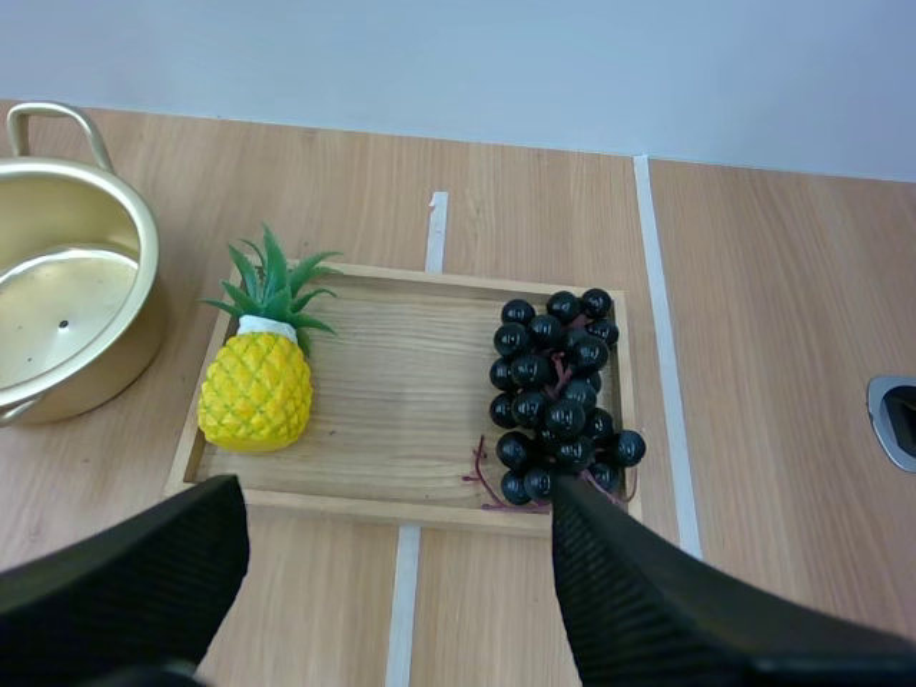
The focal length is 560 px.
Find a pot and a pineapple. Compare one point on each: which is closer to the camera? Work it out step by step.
Pot: pixel (80, 294), depth ~ 34.9 cm
Pineapple: pixel (255, 392), depth ~ 28.0 cm
Comparison: 28.0 < 34.9
Closer: pineapple
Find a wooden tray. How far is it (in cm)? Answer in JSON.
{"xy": [405, 392], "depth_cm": 34.6}
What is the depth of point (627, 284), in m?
0.403
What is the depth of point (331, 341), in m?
0.358
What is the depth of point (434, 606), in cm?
30.1
